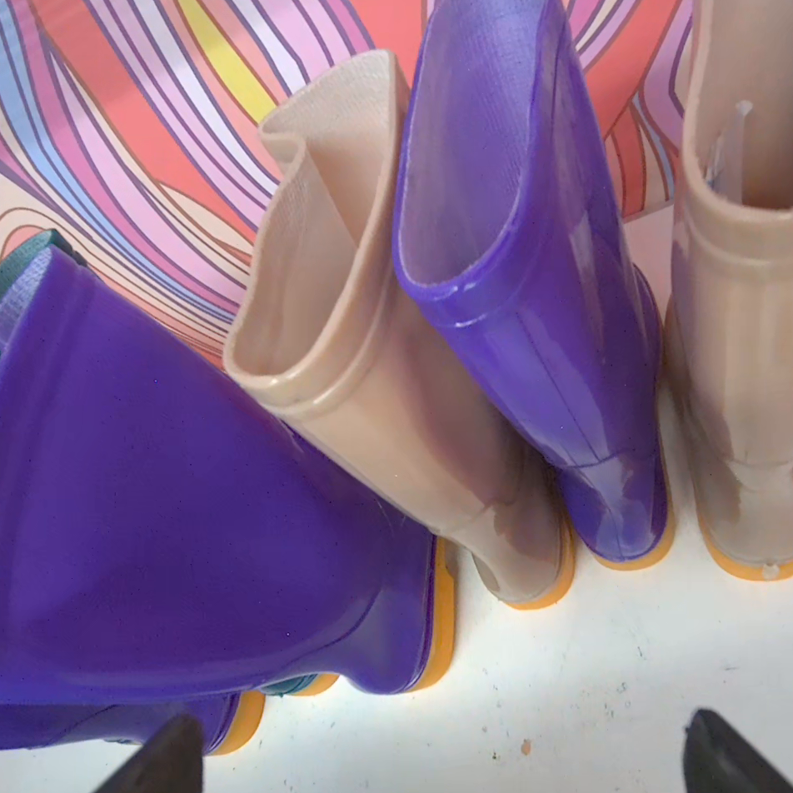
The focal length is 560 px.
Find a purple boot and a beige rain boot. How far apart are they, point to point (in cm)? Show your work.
Purple boot: at (515, 271), depth ≈ 14.1 cm
Beige rain boot: at (337, 354), depth ≈ 14.6 cm
Offset in the image plane ≈ 4.9 cm
Depth offset = 14.6 - 14.1 = 0.5 cm
Distance = √(offset in the image plane² + depth offset²) = √(4.9² + 0.5²) = 4.9 cm
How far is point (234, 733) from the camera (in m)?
0.382
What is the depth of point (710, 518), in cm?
30.8
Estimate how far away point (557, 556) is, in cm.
33.6
